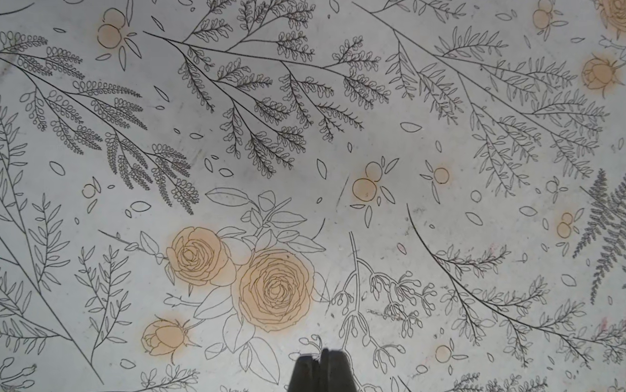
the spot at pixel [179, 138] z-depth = 6 in.
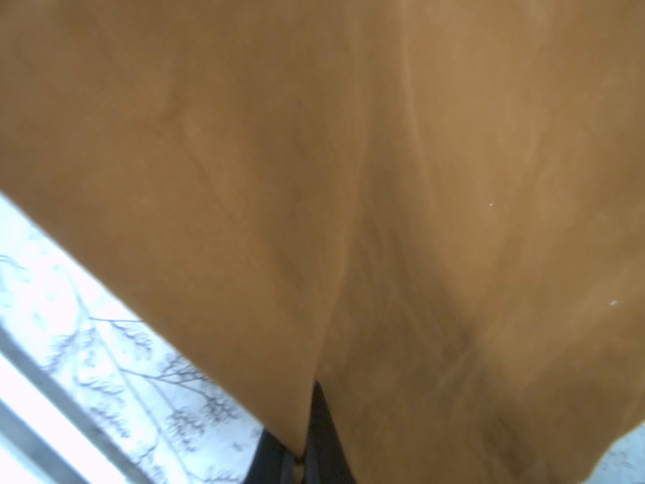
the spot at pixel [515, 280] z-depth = 5 in.
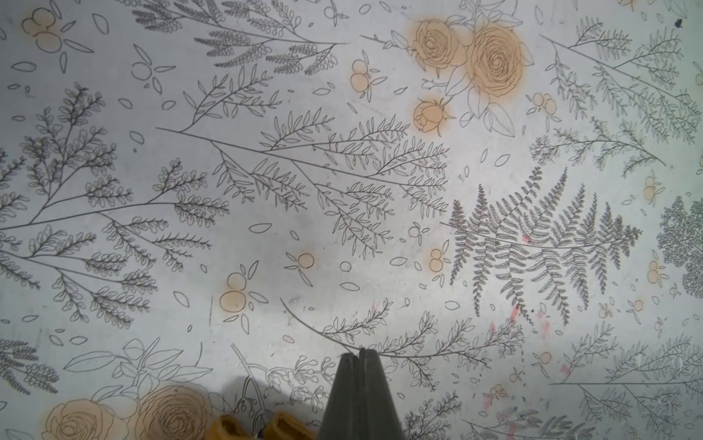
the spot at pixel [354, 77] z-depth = 5 in.
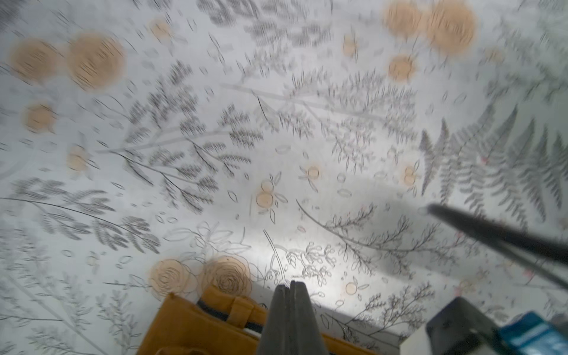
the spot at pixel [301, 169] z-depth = 6 in.
